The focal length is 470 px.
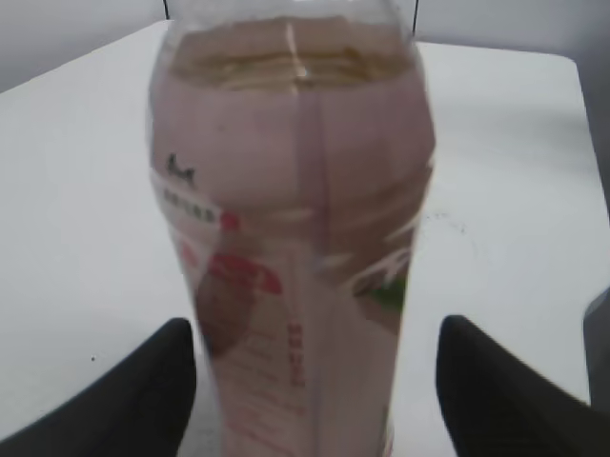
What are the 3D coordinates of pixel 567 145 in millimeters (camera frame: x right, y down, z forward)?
(201, -52, 363)

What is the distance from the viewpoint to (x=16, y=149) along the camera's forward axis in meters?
0.369

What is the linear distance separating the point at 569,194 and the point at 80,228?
1.034 ft

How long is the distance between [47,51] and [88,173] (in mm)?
308

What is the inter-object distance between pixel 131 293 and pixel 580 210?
27.4 centimetres

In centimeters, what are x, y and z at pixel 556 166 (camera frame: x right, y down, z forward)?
(18.1, -3.4, 34.1)

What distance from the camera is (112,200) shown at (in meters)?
0.314

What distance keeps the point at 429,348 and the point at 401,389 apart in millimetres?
27

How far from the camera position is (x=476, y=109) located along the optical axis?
412 millimetres

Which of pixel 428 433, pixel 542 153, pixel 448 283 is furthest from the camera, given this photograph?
pixel 542 153

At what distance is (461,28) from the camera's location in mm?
546

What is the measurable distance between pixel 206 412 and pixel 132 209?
154 mm

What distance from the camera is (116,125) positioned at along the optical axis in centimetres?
39.8

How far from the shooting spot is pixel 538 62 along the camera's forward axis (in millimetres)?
490

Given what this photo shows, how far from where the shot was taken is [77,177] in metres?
0.337

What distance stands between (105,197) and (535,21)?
47.4 cm

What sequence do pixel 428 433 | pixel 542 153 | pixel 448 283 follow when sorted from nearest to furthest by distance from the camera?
pixel 428 433 < pixel 448 283 < pixel 542 153

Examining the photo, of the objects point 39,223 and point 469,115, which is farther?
point 469,115

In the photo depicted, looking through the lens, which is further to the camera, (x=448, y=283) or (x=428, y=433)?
(x=448, y=283)

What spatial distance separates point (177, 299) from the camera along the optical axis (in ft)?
0.795

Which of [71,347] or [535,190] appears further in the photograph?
[535,190]

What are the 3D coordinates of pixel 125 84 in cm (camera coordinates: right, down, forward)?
(-17.7, -12.7, 46.5)

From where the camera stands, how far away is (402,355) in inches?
8.63
